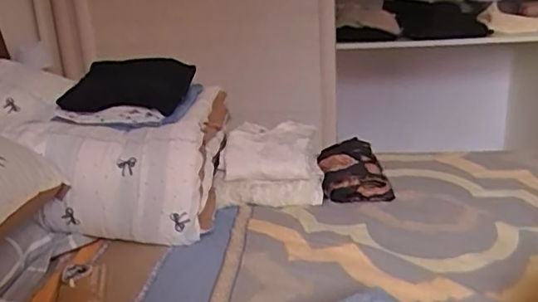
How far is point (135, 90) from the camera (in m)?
1.167
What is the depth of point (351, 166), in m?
1.186
